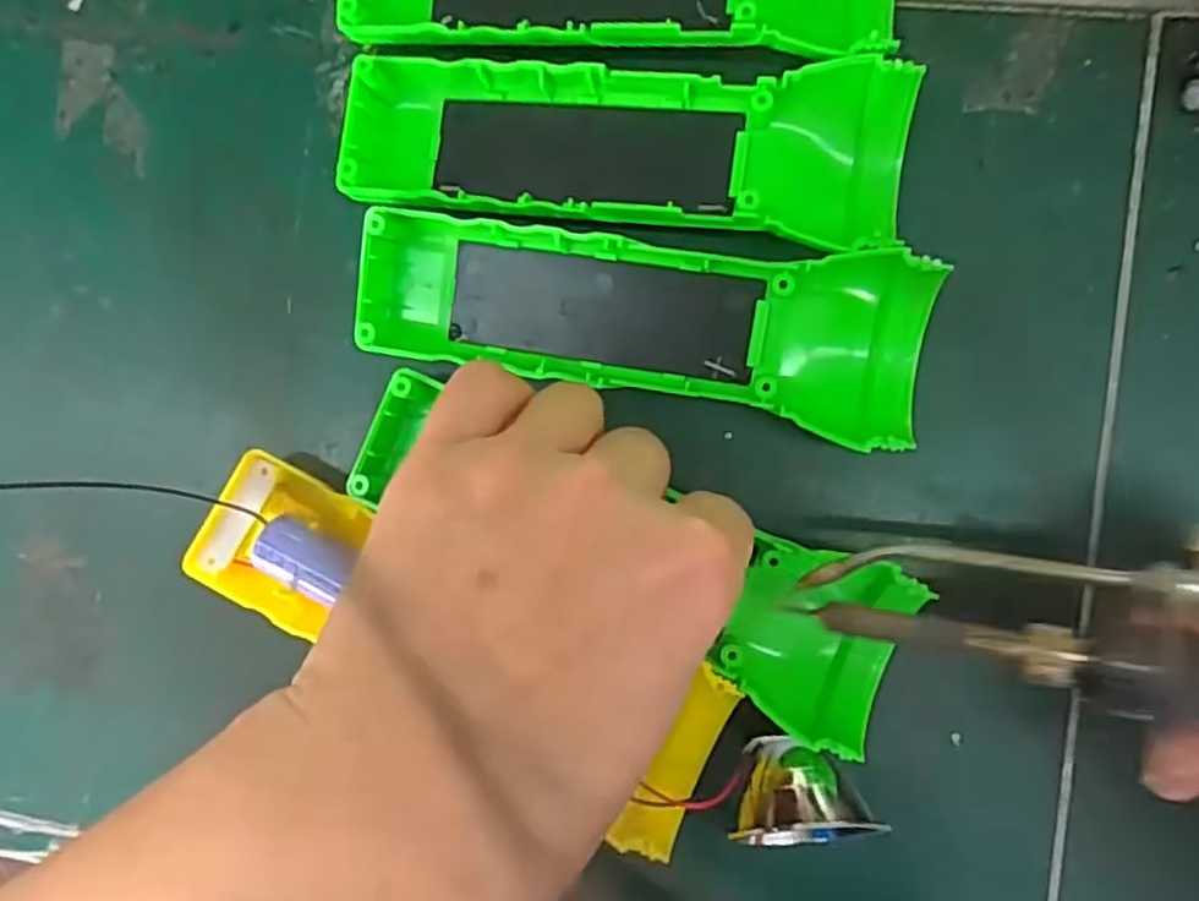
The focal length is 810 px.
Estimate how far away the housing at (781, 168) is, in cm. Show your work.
Edge pixels: (340, 153), (905, 153)
Actual span ≈ 16.4 cm
Span in the image = 905 - 340 = 565 px
Depth = focal length * actual span / span in the image = 810 * 16.4 / 565 = 23.5 cm
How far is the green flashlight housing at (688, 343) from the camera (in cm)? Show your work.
Edge pixels: (355, 309), (920, 350)
Actual span ≈ 16.2 cm
Span in the image = sqrt((920 - 355)^2 + (350 - 309)^2) = 566 px
Depth = focal length * actual span / span in the image = 810 * 16.2 / 566 = 23.2 cm
